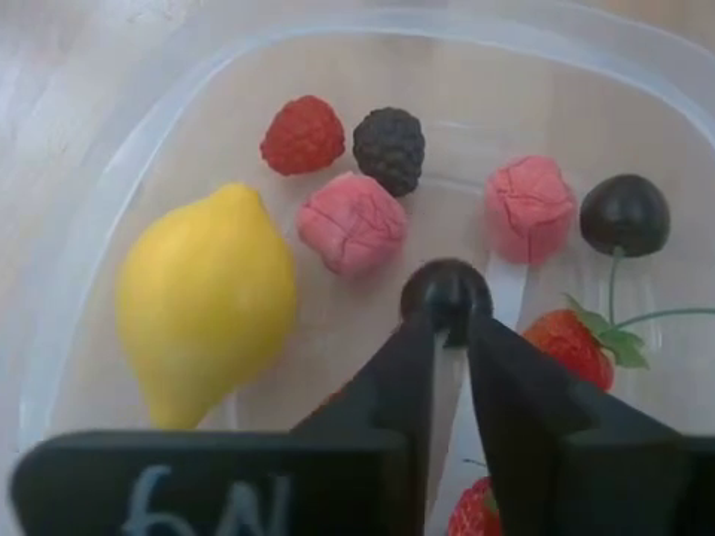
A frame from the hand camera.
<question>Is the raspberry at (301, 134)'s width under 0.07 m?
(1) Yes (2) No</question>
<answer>1</answer>
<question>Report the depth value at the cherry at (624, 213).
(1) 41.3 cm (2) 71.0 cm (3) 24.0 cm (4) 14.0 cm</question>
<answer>4</answer>
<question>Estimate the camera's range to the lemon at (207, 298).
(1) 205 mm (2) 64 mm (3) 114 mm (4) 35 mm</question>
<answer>3</answer>
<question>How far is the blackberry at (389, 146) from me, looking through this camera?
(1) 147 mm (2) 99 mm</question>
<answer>1</answer>
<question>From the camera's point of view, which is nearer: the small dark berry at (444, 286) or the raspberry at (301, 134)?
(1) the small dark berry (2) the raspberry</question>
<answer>1</answer>
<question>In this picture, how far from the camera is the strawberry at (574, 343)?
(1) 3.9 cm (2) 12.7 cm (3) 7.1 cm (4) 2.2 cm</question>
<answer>2</answer>
